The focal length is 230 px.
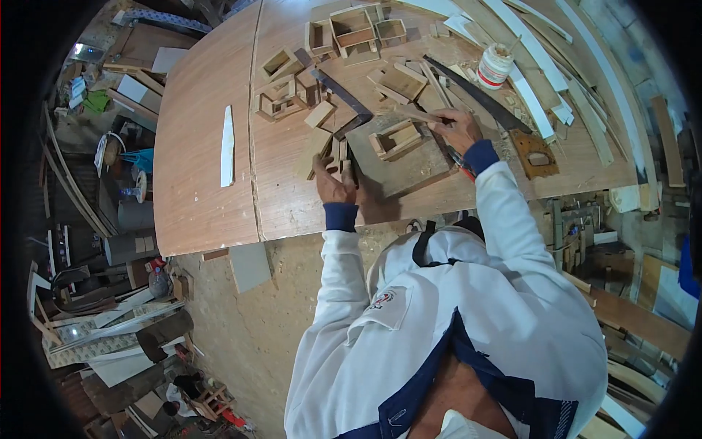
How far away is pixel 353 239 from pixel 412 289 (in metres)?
0.166

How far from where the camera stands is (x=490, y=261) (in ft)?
1.272

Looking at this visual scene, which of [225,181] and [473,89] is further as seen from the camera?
[225,181]

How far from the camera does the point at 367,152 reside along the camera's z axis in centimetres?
50.3

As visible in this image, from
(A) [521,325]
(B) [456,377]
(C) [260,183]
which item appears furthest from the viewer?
(C) [260,183]

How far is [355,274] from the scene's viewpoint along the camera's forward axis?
44.0 centimetres

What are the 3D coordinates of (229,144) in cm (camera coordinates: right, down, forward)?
(-46.3, -28.5, 64.0)

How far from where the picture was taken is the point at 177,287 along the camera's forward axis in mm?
1615

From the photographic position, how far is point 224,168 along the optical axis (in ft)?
2.116

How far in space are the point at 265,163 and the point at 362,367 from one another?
0.610 meters

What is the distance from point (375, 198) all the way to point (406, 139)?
153mm

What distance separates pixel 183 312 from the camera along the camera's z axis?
190.4 cm

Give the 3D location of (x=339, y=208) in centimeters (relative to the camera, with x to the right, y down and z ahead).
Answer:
(-4.6, -3.5, 43.3)

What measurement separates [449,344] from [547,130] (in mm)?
582

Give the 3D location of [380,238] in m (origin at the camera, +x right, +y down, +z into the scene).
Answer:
(0.104, 0.066, 1.348)

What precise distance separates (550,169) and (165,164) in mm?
1535

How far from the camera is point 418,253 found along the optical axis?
411 millimetres

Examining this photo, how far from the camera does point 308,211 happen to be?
588 millimetres

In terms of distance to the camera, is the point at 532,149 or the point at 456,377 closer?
the point at 456,377

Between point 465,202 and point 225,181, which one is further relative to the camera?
point 225,181

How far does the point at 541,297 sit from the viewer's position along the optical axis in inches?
8.36

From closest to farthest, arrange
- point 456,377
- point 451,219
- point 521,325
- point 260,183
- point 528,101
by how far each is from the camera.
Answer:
point 456,377
point 521,325
point 528,101
point 260,183
point 451,219

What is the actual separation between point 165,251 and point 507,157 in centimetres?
145.3
